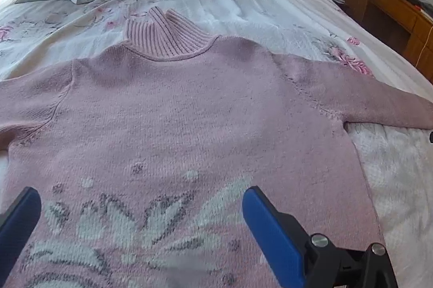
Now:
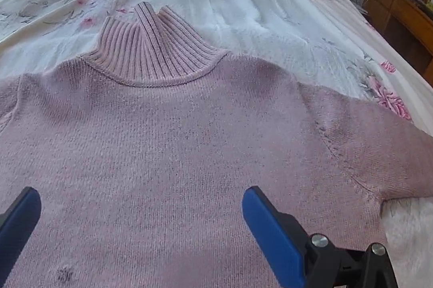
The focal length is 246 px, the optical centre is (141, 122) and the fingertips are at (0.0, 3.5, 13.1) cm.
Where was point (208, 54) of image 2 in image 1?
[205, 38]
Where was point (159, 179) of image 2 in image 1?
[187, 109]
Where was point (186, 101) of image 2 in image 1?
[196, 66]
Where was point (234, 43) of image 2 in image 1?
[223, 30]
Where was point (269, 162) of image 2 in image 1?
[255, 96]
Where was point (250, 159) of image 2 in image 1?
[242, 95]
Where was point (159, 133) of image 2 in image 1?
[181, 85]
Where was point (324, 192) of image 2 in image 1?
[295, 112]
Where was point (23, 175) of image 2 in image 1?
[93, 117]
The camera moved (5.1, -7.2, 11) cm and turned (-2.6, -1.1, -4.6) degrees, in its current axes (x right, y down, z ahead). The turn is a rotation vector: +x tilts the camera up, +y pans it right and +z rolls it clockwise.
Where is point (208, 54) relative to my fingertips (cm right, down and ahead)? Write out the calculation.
In image 1: (205, 38)
Lens distortion: too large to triangulate
Depth ≈ 27.1 cm
Right of the camera ≈ 7.7 cm
Down from the camera ≈ -7.9 cm
From the fingertips = (right, down, depth) − fingertips = (7.7, -7.9, 27.1) − (0.0, 3.5, 13.1) = (7.7, -11.4, 14.0) cm
Between the fingers? no
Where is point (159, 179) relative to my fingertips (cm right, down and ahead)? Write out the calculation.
In image 1: (187, 109)
Lens distortion: small
With the camera's turn undone = (187, 109) rotated by (2.6, 1.1, 4.6) degrees = (193, 102)
Shift in y = 102 − 179 = -77 px
Pixels from centre = 102 − 122 = -20 px
Depth = (focal length × move down − pixels from centre × move ahead) / shift = (246 × (-7.2) − (-20) × 11) / (-77) = (-1771.2 − (-220)) / (-77) = -1551.2 / (-77) = 20.1 cm
Right of the camera = (x − centre x) × depth / focal length = (159 − 141) × 20.1 / 246 = 1.5 cm
Down from the camera = (y − centre y) × depth / focal length = (179 − 122) × 20.1 / 246 = 4.7 cm
From the fingertips = (right, down, depth) − fingertips = (1.5, 4.7, 20.1) − (0.0, 3.5, 13.1) = (1.5, 1.2, 7.0) cm
Between the fingers? no
